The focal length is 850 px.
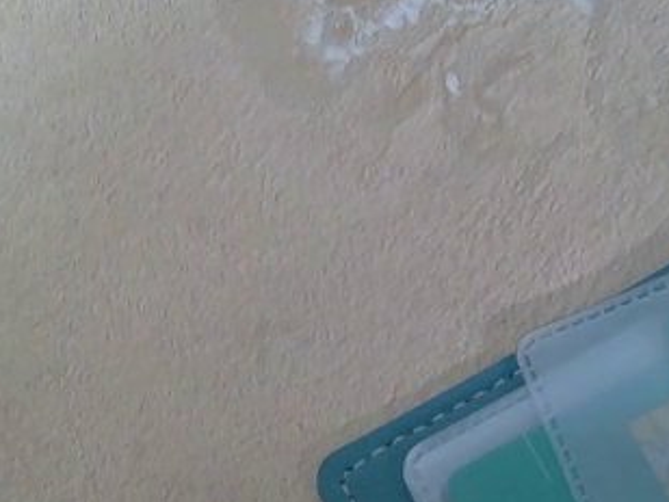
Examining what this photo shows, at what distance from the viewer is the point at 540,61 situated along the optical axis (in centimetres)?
11.9

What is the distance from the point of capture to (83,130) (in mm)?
133

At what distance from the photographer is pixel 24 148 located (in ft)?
0.443

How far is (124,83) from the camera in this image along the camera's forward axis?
13.3 cm

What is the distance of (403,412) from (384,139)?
0.039 m

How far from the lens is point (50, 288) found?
130mm

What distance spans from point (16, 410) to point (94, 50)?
0.057 m

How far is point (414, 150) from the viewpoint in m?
0.121

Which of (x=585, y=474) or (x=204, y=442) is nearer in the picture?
(x=585, y=474)

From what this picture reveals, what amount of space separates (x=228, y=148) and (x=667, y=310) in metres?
0.066

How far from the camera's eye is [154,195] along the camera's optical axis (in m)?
0.128

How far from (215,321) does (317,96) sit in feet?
0.119

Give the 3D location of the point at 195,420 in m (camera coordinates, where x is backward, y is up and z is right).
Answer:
(-0.121, -0.025, -0.020)

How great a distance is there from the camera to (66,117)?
5.28 inches

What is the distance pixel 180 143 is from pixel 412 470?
6.0cm

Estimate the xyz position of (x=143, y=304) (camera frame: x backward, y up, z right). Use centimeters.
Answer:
(-12.6, -0.8, -2.8)

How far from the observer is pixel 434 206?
118 millimetres

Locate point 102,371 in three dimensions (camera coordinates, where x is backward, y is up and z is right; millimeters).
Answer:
(-125, -18, -35)

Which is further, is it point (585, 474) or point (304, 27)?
point (304, 27)

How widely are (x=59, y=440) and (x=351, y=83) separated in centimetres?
6.8
